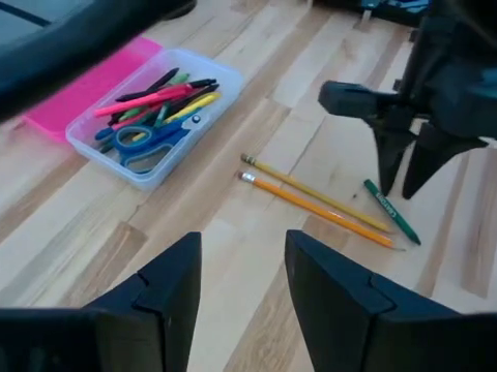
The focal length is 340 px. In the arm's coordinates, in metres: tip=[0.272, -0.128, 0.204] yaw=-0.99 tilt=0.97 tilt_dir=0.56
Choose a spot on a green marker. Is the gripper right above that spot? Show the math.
Green marker: pixel (385, 206)
Going straight down, the gripper lands at: (219, 359)
Error right in the image ≈ 0.185 m
Error up in the image ≈ 0.152 m
Image right, in the arm's axes = (cos(yaw), sin(yaw)) = (cos(-0.99), sin(-0.99)) = (0.549, -0.836)
Image up, in the arm's axes = (-sin(yaw), cos(yaw)) = (0.836, 0.549)
Move = error right × image right + error up × image up = 0.185 × (0.549, -0.836) + 0.152 × (0.836, 0.549) = (0.229, -0.071) m
New position = tip + move = (0.272, -0.128) + (0.229, -0.071) = (0.501, -0.199) m
Length of the move = √(0.229² + (-0.071)²) = 0.240 m
Lined up (within 0.02 m)? 0.240 ≥ 0.02, so no
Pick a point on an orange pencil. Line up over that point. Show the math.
Orange pencil: pixel (302, 203)
Going straight down, the gripper lands at: (219, 359)
Error right in the image ≈ 0.094 m
Error up in the image ≈ 0.158 m
Image right, in the arm's axes = (cos(yaw), sin(yaw)) = (cos(-0.99), sin(-0.99)) = (0.549, -0.836)
Image up, in the arm's axes = (-sin(yaw), cos(yaw)) = (0.836, 0.549)
Move = error right × image right + error up × image up = 0.094 × (0.549, -0.836) + 0.158 × (0.836, 0.549) = (0.184, 0.008) m
New position = tip + move = (0.272, -0.128) + (0.184, 0.008) = (0.456, -0.120) m
Length of the move = √(0.184² + 0.008²) = 0.184 m
Lined up before moving (within 0.02 m)? 0.184 ≥ 0.02, so no
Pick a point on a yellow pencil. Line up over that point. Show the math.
Yellow pencil: pixel (247, 159)
Going straight down, the gripper lands at: (219, 359)
Error right in the image ≈ 0.036 m
Error up in the image ≈ 0.223 m
Image right, in the arm's axes = (cos(yaw), sin(yaw)) = (cos(-0.99), sin(-0.99)) = (0.549, -0.836)
Image up, in the arm's axes = (-sin(yaw), cos(yaw)) = (0.836, 0.549)
Move = error right × image right + error up × image up = 0.036 × (0.549, -0.836) + 0.223 × (0.836, 0.549) = (0.206, 0.092) m
New position = tip + move = (0.272, -0.128) + (0.206, 0.092) = (0.478, -0.036) m
Length of the move = √(0.206² + 0.092²) = 0.226 m
Lined up before moving (within 0.02 m)? 0.226 ≥ 0.02, so no
